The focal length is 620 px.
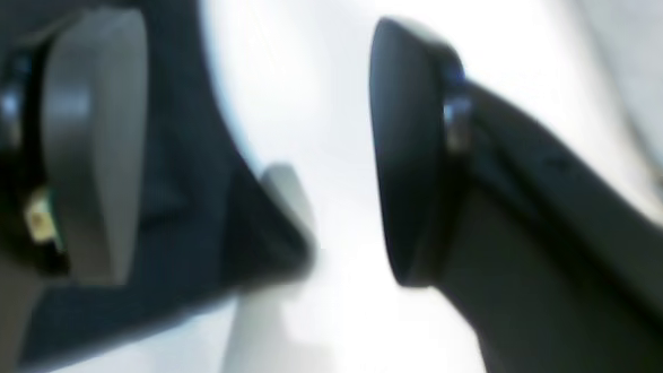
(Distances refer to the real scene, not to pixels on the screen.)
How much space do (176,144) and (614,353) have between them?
17.5 cm

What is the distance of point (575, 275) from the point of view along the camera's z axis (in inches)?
2.71

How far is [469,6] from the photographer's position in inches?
8.88

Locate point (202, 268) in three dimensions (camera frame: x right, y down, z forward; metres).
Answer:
(-0.045, 0.028, 0.216)

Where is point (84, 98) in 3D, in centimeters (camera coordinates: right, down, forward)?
(-3.4, -1.2, 8.0)

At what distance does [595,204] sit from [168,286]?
16.8cm

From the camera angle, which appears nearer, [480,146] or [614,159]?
[480,146]

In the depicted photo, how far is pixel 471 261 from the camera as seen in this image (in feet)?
0.296

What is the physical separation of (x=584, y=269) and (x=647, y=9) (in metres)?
0.180

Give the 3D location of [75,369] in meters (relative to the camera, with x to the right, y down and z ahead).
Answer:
(-0.089, 0.063, 0.213)

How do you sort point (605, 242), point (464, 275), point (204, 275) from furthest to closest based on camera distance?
point (204, 275)
point (464, 275)
point (605, 242)

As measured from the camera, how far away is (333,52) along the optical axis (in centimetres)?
22.2

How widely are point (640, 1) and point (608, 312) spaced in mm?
184

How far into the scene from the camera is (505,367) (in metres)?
0.086

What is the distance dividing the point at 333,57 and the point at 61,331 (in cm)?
13.6

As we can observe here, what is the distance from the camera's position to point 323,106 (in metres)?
0.221

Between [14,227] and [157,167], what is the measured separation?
0.135m

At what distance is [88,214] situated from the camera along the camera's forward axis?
86mm

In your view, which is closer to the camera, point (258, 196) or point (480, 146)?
point (480, 146)

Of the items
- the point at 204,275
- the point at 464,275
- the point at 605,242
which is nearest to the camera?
the point at 605,242

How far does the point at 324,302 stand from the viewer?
0.219m

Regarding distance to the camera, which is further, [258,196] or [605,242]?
[258,196]

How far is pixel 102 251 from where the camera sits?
9.1 cm
